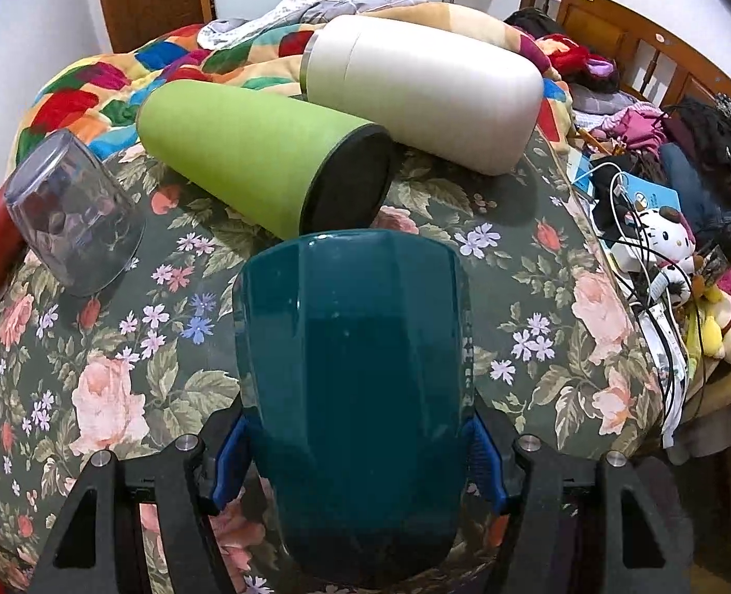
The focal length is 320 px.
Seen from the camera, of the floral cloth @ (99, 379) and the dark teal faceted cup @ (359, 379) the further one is the floral cloth.
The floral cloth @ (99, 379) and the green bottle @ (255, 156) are 134 millimeters apart.
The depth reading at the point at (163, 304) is 138 millimeters.
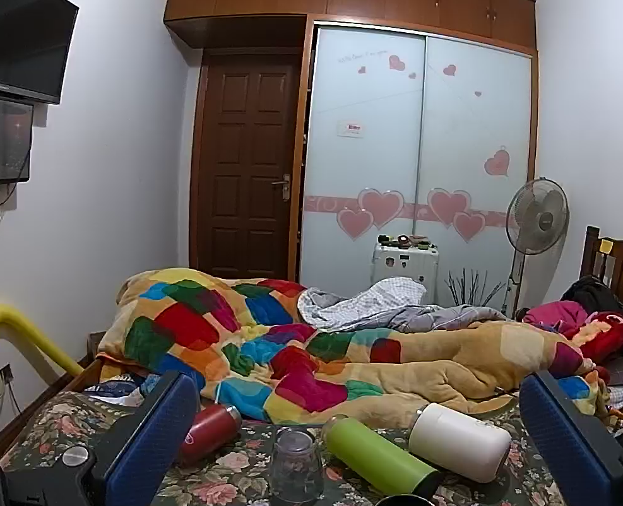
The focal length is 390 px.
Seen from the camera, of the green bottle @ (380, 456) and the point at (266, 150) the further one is the point at (266, 150).
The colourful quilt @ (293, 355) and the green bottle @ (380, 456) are 508 millimeters apart.
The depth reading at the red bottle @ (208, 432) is 496 millimeters.
